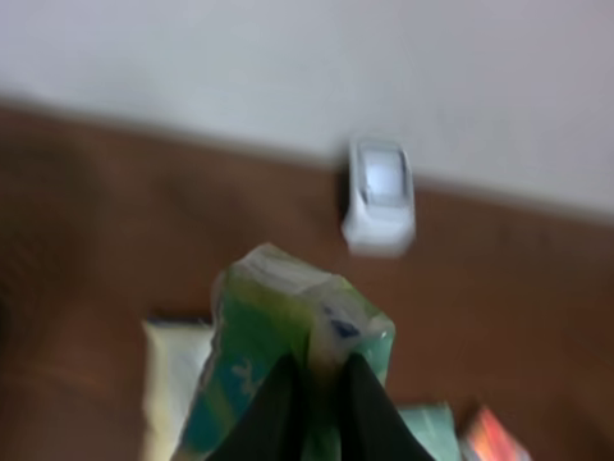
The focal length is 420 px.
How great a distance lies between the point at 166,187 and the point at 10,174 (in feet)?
0.59

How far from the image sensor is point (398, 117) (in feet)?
1.90

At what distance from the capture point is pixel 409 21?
0.47 meters

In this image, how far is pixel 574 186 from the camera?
27.57 inches

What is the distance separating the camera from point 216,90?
54.2cm

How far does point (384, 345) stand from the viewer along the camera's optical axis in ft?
0.33

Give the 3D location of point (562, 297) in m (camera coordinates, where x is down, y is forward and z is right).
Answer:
(0.111, 0.674, 0.422)

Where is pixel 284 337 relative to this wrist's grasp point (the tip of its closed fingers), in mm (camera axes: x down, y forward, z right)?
(-8, 5, -6)

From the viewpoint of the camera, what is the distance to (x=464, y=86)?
1.762 feet

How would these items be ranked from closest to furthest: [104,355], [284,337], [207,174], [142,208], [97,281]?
[284,337]
[104,355]
[97,281]
[142,208]
[207,174]

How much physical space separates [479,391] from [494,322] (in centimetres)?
11.5

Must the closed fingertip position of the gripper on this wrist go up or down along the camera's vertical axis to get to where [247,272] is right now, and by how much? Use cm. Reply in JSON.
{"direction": "up", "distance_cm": 2.2}

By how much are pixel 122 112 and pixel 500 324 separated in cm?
61.8

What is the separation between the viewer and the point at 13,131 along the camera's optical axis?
0.54 m

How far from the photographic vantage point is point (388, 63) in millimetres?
511

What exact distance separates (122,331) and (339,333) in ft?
1.38

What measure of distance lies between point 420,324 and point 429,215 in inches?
7.90

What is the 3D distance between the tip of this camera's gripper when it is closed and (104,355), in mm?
406

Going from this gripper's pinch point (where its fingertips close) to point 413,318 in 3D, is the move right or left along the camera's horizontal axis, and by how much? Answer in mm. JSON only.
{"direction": "right", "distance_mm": 146}

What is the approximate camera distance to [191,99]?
0.55m

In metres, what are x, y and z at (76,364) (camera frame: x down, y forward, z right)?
(0.134, 0.417, -0.232)

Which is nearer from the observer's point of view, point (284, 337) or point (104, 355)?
point (284, 337)

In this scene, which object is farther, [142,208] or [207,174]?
[207,174]

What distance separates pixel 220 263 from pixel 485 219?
1.541ft

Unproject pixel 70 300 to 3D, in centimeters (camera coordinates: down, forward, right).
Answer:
(7.5, 45.0, -25.5)

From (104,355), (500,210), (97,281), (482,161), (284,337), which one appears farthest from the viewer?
(500,210)

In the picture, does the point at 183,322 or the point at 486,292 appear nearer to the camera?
the point at 183,322
